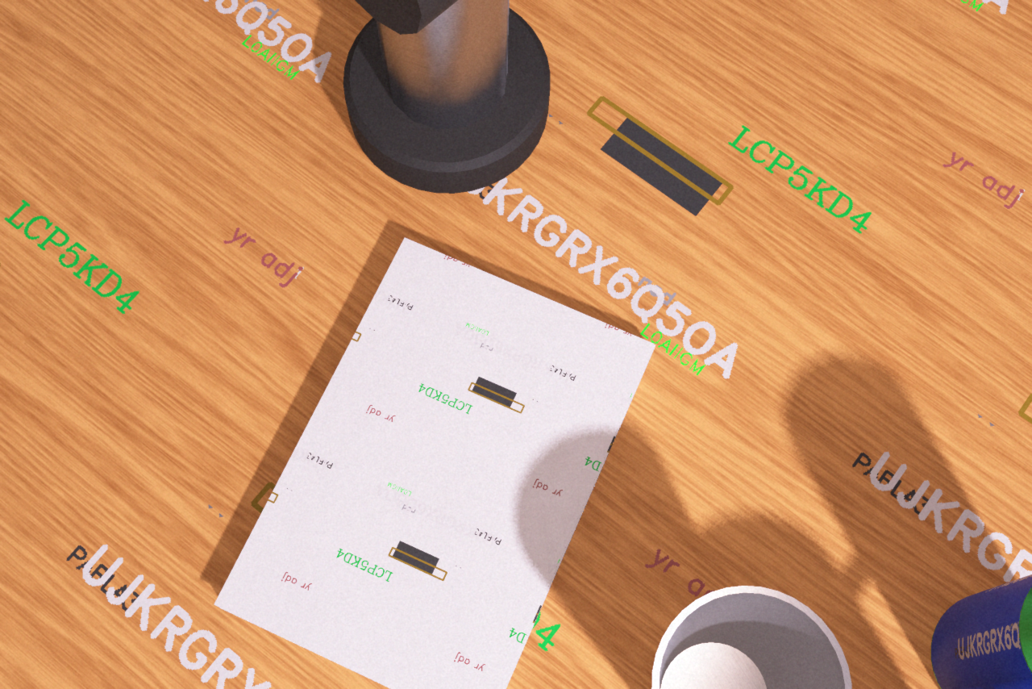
### Find the depth of the surface at (82,322).
69.0 centimetres

### From the camera's point of view, how much farther is the surface at (983,35) than the surface at (389,460)?
10.4 centimetres

### Estimate how far from the lens the surface at (653,148) is.
73.0 centimetres

### Range to the surface at (409,589)?
63.3 centimetres

